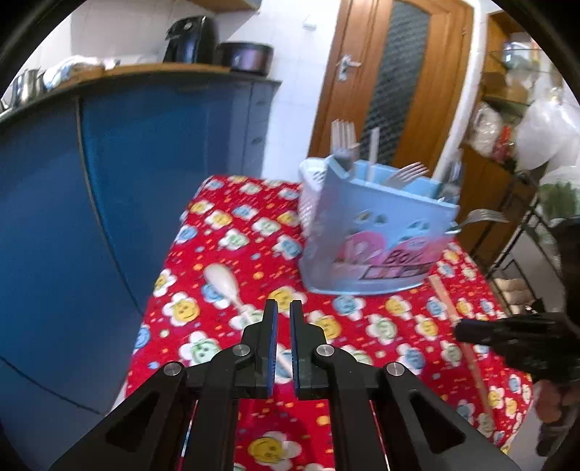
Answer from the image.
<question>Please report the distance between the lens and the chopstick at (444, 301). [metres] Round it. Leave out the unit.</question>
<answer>0.27</answer>
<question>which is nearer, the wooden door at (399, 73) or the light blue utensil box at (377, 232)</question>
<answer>light blue utensil box</answer>
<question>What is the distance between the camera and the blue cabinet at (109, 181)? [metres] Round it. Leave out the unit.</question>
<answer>0.35</answer>
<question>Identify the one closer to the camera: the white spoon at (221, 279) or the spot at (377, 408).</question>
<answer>spot at (377, 408)</answer>
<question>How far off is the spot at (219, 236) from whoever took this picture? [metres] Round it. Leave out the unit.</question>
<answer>0.30</answer>
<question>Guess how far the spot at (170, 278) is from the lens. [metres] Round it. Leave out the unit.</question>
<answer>0.24</answer>
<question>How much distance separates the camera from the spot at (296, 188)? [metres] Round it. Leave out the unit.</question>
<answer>0.45</answer>
